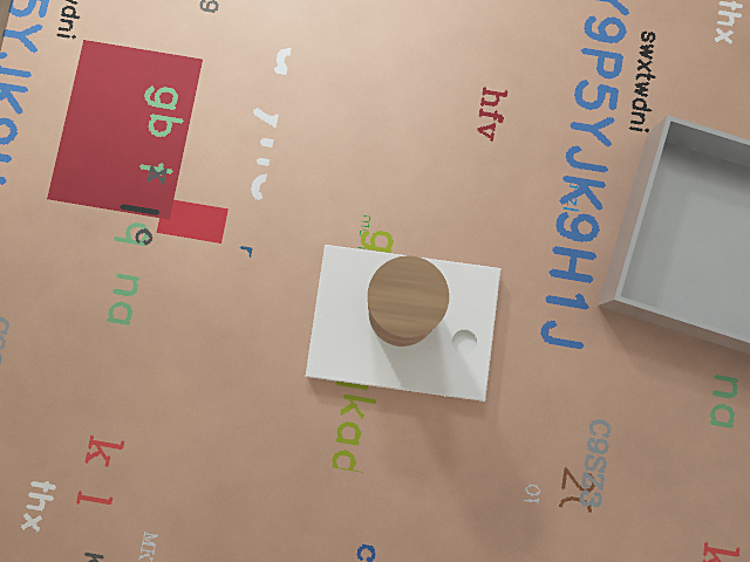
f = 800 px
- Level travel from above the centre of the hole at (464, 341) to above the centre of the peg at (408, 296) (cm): 3cm
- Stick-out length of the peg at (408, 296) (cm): 6cm
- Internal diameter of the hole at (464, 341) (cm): 1cm
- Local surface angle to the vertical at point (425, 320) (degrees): 90 deg
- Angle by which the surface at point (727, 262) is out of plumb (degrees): 90 deg
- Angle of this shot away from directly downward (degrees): 8 deg
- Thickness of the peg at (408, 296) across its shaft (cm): 3cm
